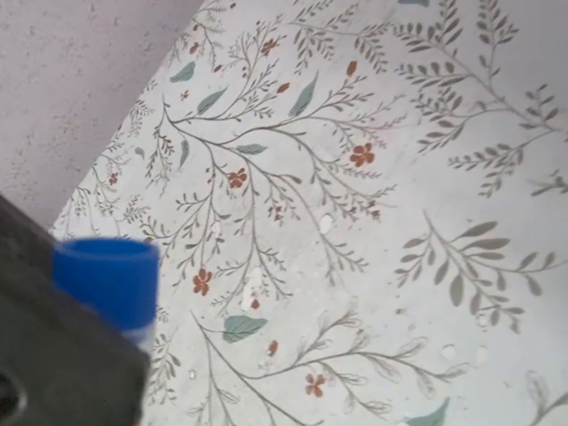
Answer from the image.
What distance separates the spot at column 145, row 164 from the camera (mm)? Around 425 mm.
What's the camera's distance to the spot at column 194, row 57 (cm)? Around 44.7 cm.
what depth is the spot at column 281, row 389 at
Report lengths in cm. Around 26.6 cm.
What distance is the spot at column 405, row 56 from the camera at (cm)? Around 31.9 cm.
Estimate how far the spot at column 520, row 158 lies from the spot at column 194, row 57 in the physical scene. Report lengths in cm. Around 28.7 cm.
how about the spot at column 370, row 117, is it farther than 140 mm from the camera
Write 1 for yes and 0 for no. 1
